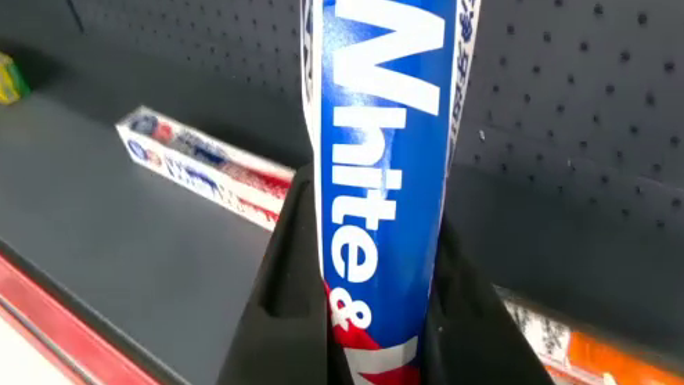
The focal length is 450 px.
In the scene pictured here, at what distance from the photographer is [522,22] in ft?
0.987

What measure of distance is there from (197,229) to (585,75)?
1.000 ft

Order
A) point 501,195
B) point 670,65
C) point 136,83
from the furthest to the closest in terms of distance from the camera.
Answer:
point 136,83 > point 501,195 > point 670,65

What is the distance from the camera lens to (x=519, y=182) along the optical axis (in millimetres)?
384

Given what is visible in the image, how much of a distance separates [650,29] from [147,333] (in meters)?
0.370

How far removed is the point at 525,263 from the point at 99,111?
44.3 cm

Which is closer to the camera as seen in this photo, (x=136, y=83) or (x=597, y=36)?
(x=597, y=36)

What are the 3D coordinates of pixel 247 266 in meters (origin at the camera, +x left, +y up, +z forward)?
(0.072, -0.056, 0.341)

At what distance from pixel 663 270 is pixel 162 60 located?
539mm

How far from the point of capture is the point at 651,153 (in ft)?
1.024

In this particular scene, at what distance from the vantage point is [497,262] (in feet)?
1.104

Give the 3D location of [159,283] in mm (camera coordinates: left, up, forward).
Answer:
(137, -68, 336)

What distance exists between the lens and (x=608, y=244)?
1.124 ft

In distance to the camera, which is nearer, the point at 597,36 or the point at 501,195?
the point at 597,36

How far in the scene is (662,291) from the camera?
1.037ft

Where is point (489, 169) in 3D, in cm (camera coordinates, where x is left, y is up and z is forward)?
(-12.6, 1.9, 39.2)

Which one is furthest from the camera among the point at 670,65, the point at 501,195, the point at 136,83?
the point at 136,83

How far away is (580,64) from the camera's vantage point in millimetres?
299

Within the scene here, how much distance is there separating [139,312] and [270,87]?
0.259 meters

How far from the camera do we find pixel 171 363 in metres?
0.295

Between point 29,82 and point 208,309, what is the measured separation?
0.405 metres

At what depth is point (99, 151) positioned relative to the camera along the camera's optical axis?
17.18 inches
